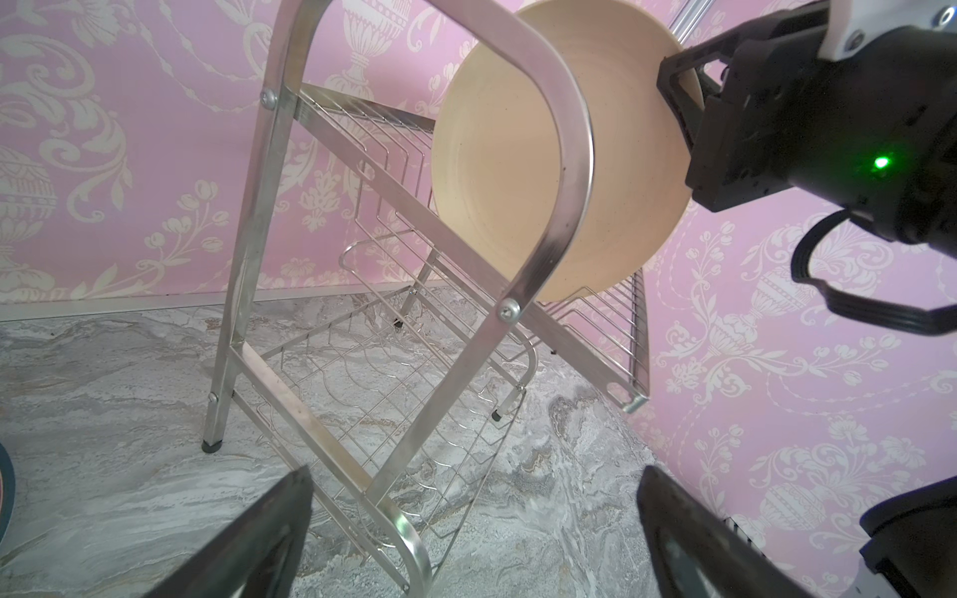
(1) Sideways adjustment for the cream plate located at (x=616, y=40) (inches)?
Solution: right: 3.7
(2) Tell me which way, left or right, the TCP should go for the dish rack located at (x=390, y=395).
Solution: left
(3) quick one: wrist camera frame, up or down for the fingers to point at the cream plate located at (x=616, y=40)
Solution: up
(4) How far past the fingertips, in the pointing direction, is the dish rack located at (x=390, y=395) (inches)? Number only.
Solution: 12.3
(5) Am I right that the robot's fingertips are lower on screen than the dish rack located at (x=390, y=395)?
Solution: yes
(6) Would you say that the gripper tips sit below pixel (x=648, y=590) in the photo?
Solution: no
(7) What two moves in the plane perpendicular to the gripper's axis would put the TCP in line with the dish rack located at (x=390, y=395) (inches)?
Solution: left: 4.8 and down: 10.1
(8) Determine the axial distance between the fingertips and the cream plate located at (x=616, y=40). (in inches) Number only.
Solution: 8.2
